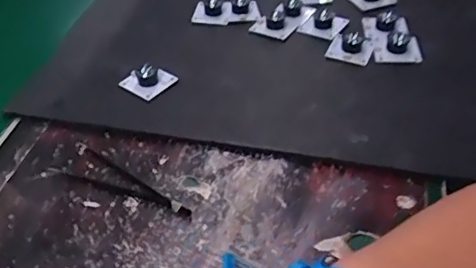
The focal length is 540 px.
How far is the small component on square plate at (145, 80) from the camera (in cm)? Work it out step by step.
Opposite edges: (118, 86), (178, 78)
Real size: about 5.9 cm
Size in the image = sqrt((178 - 118)^2 + (86 - 78)^2) = 61 px
Depth = focal length * real size / size in the image = 540 * 5.9 / 61 = 52.2 cm
